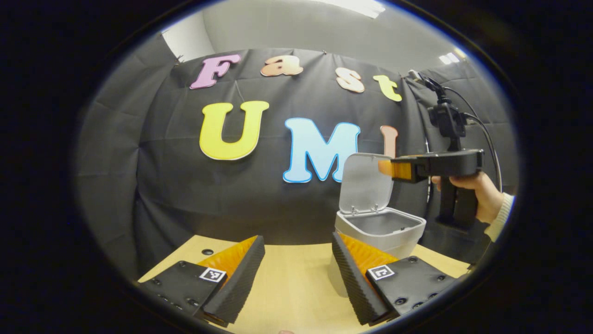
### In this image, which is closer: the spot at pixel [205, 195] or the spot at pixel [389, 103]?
The spot at pixel [205, 195] is nearer.

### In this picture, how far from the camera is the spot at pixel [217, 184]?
It's 25.0 inches away.

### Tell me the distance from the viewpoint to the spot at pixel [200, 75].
It's about 24.7 inches away.

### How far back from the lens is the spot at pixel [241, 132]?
About 26.1 inches.

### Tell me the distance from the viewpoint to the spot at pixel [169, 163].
About 22.6 inches.

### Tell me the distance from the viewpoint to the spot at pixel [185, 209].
Around 23.5 inches.

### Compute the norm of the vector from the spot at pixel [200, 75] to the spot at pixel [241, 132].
I get 24.3 inches.

